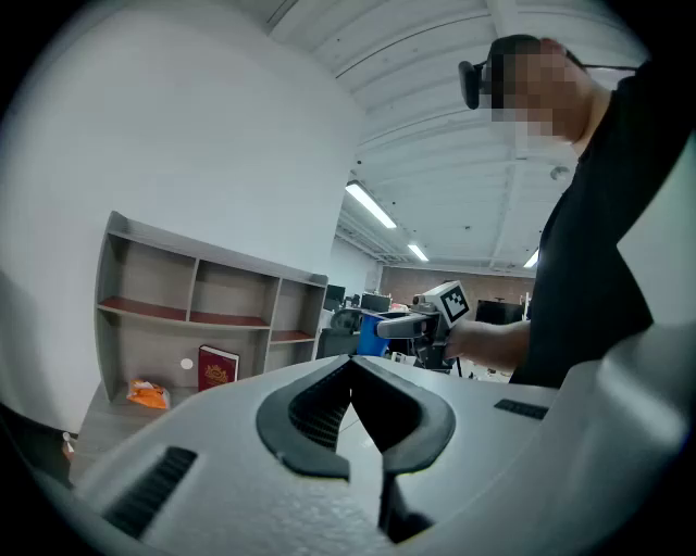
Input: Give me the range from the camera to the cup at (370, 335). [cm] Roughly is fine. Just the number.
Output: 26
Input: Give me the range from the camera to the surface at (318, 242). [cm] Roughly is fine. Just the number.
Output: 93
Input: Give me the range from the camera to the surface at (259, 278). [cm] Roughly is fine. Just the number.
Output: 69
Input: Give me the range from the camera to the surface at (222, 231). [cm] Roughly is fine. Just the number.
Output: 55
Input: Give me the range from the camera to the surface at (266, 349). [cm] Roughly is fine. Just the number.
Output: 60
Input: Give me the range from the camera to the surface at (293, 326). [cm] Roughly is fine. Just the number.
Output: 84
